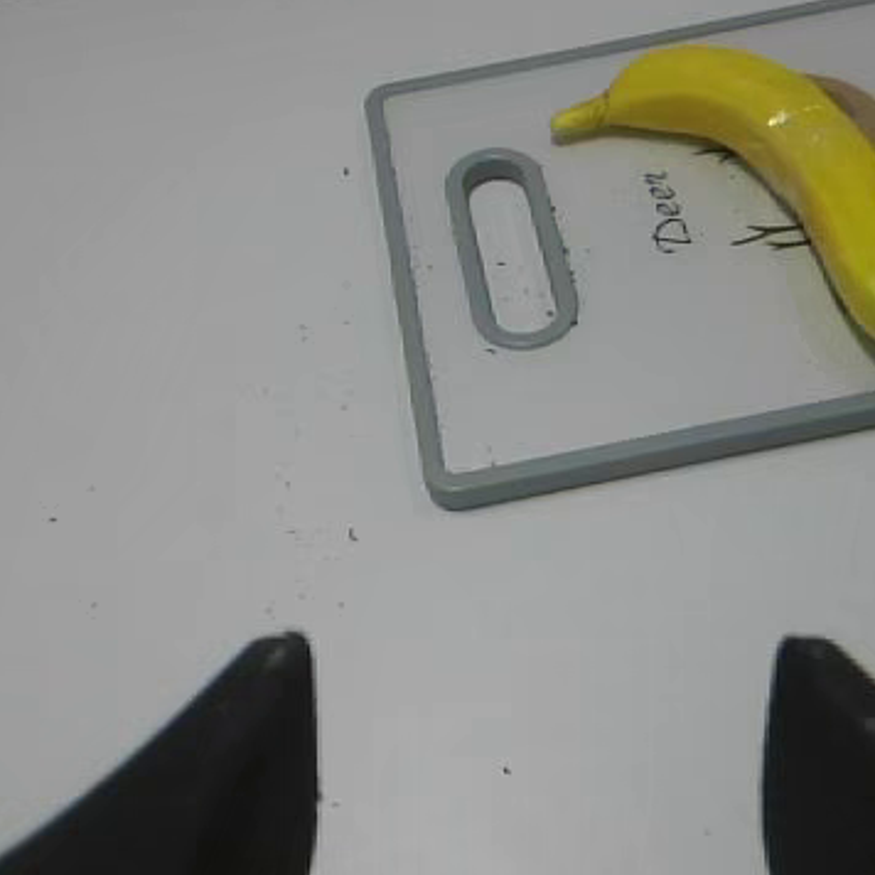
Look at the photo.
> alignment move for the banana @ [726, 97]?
right by 7.8cm, up by 1.8cm
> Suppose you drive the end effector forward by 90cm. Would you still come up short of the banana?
no
